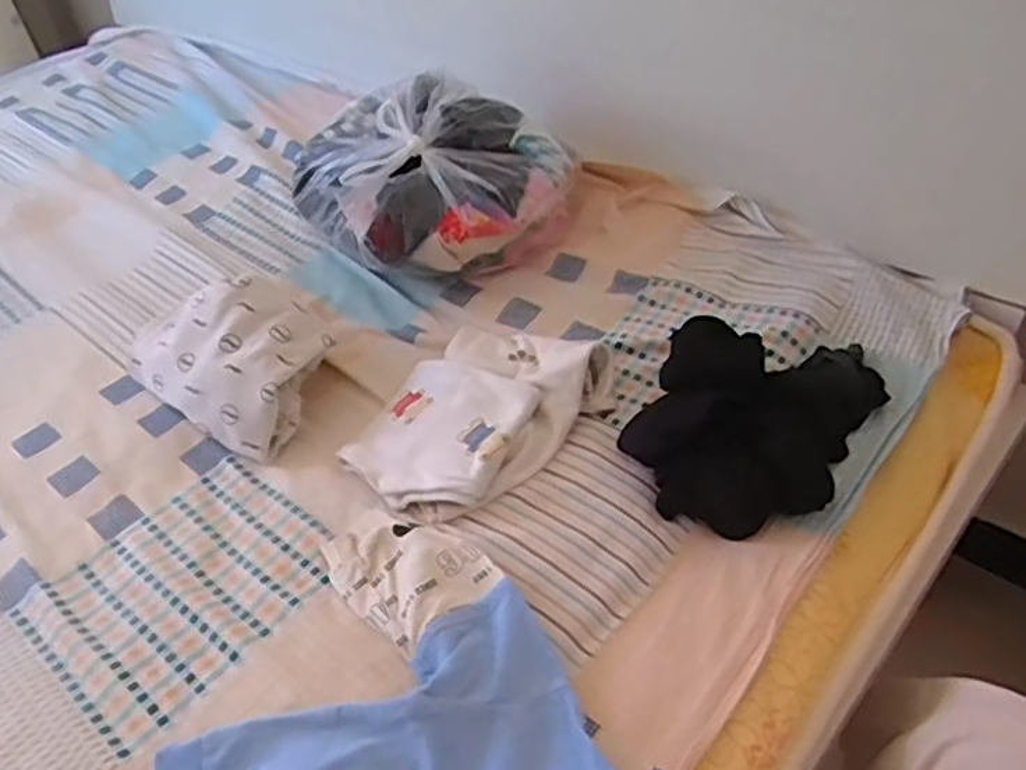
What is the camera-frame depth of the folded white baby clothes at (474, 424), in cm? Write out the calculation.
Opposite edges: (399, 513), (596, 341)
True size across the line of sight: about 22.9 cm
Size in the image = sqrt((596 - 399)^2 + (513 - 341)^2) = 262 px
Focal length: about 800 px
Distance from the camera = focal length * true size / size in the image = 800 * 22.9 / 262 = 69.9 cm
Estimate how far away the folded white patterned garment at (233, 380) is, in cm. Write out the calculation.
Opposite edges: (147, 329), (292, 436)
True size across the line of sight: about 17.2 cm
Size in the image = sqrt((292 - 147)^2 + (436 - 329)^2) = 180 px
Distance from the camera = focal length * true size / size in the image = 800 * 17.2 / 180 = 76.4 cm
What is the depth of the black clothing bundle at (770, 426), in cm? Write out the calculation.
Opposite edges: (823, 345), (723, 538)
True size across the line of sight: about 17.8 cm
Size in the image = sqrt((823 - 723)^2 + (538 - 345)^2) = 217 px
Distance from the camera = focal length * true size / size in the image = 800 * 17.8 / 217 = 65.6 cm
